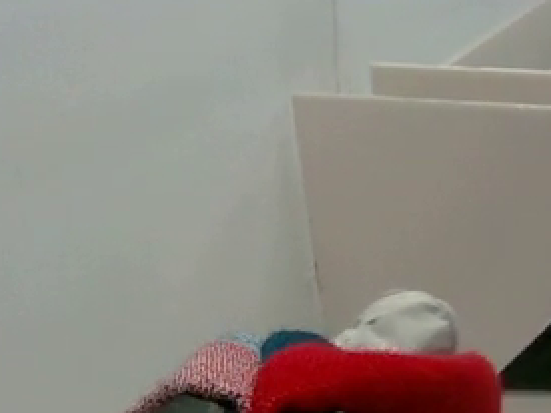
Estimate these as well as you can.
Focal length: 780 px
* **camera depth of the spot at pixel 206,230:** 89.0 cm
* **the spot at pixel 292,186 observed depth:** 100.6 cm
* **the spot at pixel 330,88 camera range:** 104.5 cm
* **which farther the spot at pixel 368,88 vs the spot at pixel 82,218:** the spot at pixel 368,88
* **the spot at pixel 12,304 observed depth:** 69.7 cm
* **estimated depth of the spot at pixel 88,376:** 78.1 cm
